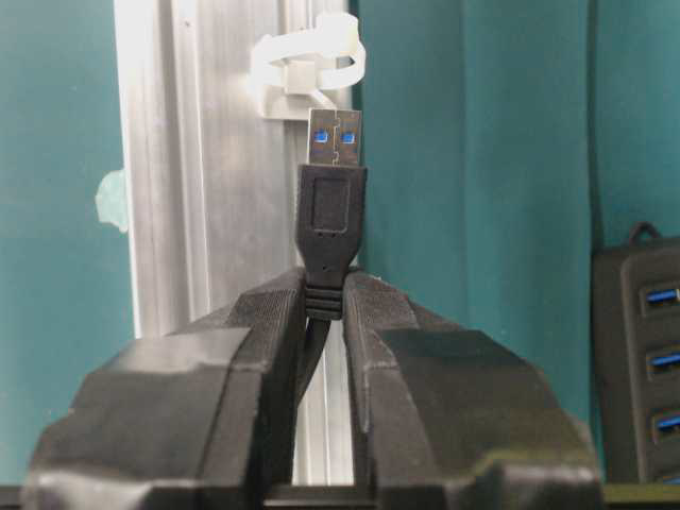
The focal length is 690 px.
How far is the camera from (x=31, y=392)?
7.78 inches

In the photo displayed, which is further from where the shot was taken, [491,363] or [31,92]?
[31,92]

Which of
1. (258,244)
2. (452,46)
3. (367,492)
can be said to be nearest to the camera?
(367,492)

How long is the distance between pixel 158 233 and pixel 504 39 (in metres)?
0.123

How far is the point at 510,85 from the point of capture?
21.9cm

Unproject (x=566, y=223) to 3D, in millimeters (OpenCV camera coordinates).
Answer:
(77, -14, 229)

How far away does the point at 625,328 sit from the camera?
219 millimetres

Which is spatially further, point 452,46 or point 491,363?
point 452,46

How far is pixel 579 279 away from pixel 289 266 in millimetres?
106

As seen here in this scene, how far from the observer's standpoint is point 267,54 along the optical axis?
0.169 meters

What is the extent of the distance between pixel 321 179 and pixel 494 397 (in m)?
0.072

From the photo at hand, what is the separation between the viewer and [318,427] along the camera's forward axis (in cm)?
18.7

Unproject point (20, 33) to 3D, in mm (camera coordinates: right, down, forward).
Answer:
(-85, -63, 187)

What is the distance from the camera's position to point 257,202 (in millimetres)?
180

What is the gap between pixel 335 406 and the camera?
7.39 inches

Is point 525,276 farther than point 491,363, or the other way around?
point 525,276

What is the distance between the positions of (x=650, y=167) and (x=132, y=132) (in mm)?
169

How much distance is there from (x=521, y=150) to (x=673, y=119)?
0.188ft

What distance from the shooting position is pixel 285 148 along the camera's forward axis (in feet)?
0.594

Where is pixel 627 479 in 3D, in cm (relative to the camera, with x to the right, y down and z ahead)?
(9.6, 7.1, 22.8)

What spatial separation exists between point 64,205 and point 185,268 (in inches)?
1.70

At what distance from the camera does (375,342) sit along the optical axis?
4.06 inches

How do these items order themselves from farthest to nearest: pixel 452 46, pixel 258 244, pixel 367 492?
pixel 452 46
pixel 258 244
pixel 367 492
